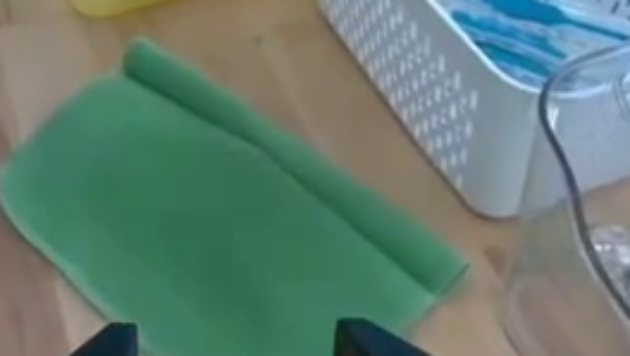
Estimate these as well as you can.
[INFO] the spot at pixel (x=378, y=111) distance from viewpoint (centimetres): 39.0
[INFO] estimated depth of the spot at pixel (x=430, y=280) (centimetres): 32.4
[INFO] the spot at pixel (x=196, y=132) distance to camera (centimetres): 35.6
